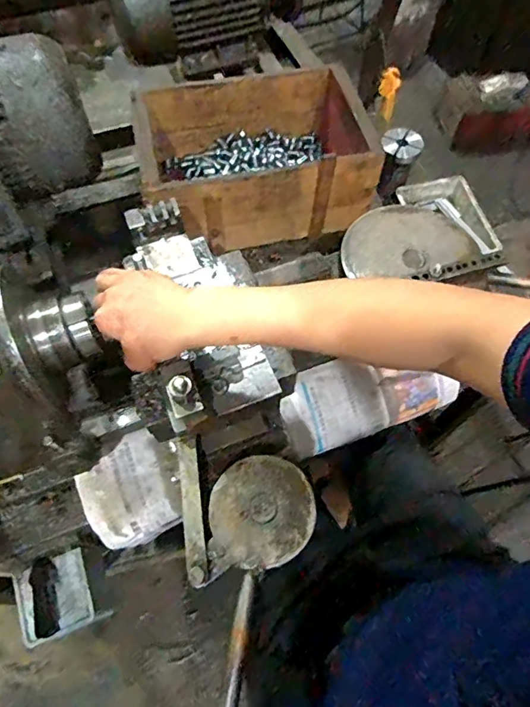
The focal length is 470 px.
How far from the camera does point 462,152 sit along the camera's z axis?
2326mm

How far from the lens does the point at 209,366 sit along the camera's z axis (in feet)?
1.554

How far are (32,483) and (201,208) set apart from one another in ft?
1.471

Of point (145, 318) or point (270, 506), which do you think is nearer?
point (145, 318)

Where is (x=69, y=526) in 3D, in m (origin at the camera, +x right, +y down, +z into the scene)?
(-0.261, 0.231, 0.621)

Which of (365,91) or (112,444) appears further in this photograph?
(365,91)

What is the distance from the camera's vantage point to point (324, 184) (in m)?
0.701

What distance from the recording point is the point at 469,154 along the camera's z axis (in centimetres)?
230.4

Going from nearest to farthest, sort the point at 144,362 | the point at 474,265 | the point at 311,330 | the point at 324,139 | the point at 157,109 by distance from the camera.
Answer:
the point at 311,330 < the point at 144,362 < the point at 474,265 < the point at 157,109 < the point at 324,139

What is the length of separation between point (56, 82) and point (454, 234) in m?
0.552

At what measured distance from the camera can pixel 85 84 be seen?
1.034m

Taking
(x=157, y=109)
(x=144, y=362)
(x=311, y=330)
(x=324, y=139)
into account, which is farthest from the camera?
(x=324, y=139)

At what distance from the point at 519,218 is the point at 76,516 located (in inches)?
101.13

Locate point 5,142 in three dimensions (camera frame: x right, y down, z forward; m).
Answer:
(-0.324, -0.264, 0.583)

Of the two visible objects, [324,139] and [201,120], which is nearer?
[201,120]

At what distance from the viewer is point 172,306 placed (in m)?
0.389

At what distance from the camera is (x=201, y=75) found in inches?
37.37

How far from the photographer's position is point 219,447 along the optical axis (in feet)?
1.606

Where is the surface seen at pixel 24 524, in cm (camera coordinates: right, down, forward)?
(-31.0, 22.1, 60.2)

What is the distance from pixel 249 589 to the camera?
41.9 cm

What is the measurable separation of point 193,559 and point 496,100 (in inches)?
90.85

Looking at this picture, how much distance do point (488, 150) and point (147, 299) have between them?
7.964ft

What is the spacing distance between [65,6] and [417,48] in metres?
1.994
